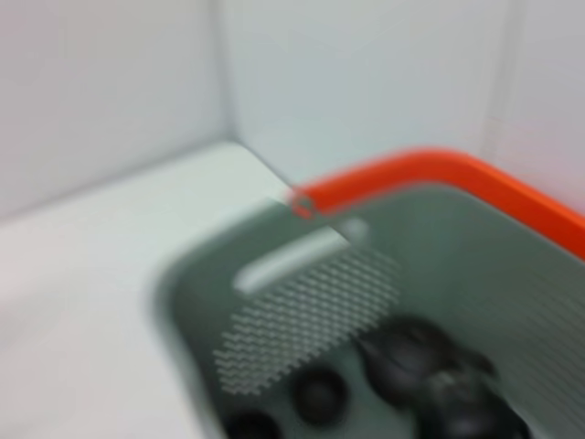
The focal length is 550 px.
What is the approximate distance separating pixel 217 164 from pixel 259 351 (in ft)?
1.114

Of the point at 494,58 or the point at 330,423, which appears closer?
the point at 494,58

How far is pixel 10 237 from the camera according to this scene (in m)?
0.621

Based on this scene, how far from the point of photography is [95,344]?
51.3cm

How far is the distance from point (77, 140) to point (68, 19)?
0.451ft

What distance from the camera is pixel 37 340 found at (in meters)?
0.518

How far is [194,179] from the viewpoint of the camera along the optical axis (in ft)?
2.257

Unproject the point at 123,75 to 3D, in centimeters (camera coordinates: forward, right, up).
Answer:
(62.4, -19.5, 16.5)

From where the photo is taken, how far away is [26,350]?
1.673ft

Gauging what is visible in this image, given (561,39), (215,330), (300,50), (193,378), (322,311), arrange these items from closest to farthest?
1. (193,378)
2. (561,39)
3. (215,330)
4. (322,311)
5. (300,50)

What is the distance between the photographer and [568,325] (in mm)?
381

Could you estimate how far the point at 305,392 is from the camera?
0.457 metres

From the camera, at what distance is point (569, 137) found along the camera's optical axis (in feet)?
1.154

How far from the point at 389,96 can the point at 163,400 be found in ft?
1.049

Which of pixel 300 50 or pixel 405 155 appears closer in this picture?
pixel 405 155

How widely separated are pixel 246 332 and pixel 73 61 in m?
0.363

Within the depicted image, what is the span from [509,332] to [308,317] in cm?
15.6

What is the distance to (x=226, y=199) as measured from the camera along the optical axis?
658mm

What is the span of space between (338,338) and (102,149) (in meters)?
0.375

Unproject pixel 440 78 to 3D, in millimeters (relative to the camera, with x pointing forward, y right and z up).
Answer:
(417, 106, 108)

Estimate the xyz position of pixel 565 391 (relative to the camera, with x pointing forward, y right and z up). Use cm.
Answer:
(41.1, 19.6, -12.5)

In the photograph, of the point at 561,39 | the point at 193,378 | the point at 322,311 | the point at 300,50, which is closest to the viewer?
the point at 193,378
